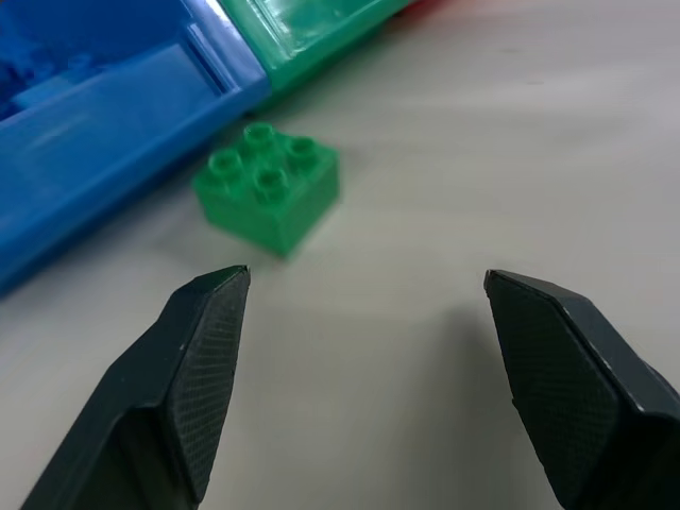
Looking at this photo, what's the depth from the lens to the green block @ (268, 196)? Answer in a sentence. From where the picture was taken, the green block @ (268, 196) is about 12.0 cm away.
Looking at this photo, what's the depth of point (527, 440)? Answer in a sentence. From where the picture was taken, point (527, 440) is about 8.2 cm away.
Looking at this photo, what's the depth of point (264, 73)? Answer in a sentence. From where the picture was taken, point (264, 73) is about 13.0 cm away.
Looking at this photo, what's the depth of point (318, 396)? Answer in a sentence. From where the picture was taken, point (318, 396) is about 9.8 cm away.
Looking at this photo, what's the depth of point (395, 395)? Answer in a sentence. From where the picture was taken, point (395, 395) is about 9.7 cm away.
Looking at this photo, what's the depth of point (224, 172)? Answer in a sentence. From where the picture was taken, point (224, 172) is about 12.5 cm away.
